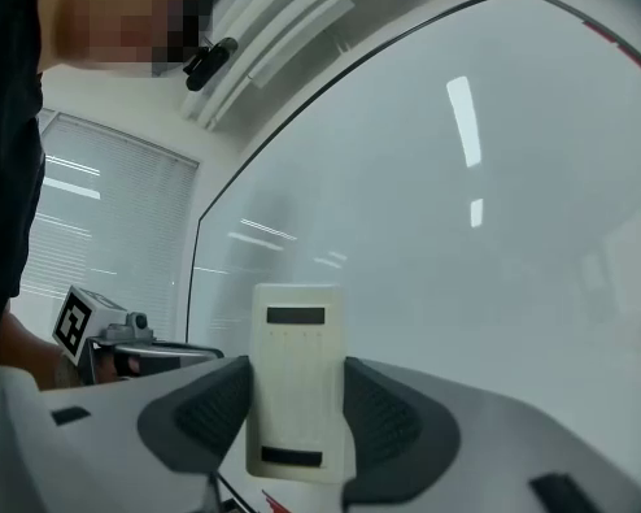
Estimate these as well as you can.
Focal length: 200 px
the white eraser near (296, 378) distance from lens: 89 millimetres
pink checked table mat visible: false
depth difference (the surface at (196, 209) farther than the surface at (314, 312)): 1014 millimetres
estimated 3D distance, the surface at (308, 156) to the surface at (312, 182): 65 millimetres
